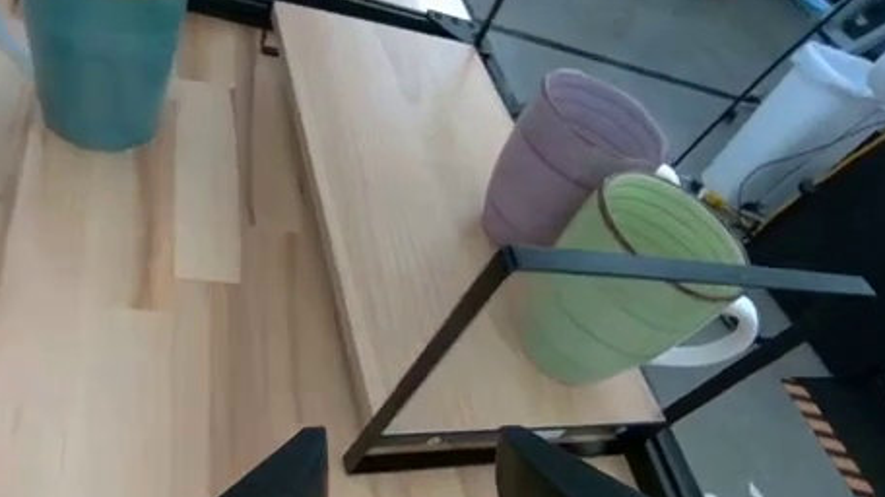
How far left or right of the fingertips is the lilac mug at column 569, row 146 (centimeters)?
10.5 to the right
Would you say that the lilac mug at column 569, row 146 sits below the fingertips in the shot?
no
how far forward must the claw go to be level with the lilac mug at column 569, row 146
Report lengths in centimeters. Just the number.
27.1
